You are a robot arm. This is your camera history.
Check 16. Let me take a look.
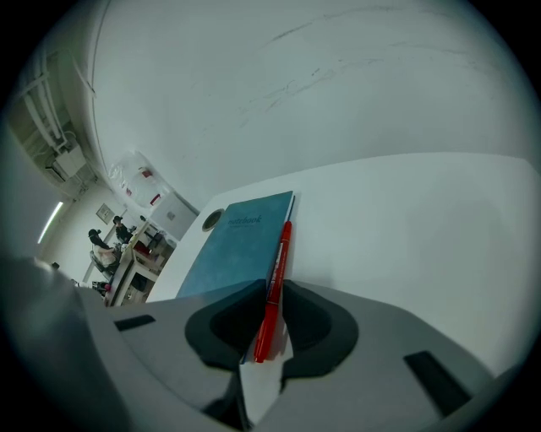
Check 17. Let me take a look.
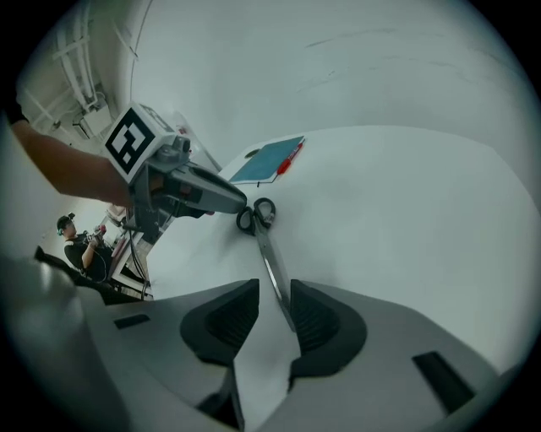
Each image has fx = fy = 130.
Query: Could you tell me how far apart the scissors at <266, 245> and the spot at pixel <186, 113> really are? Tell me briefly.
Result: Around 133.1 cm, point to point.
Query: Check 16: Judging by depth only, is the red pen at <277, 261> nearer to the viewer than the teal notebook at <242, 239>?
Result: Yep
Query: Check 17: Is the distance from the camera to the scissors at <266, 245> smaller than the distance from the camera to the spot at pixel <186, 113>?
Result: Yep
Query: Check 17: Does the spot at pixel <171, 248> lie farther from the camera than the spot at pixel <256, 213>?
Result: Yep
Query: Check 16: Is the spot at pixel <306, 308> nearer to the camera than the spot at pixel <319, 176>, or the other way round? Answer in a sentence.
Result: The nearer one is the spot at pixel <306, 308>.
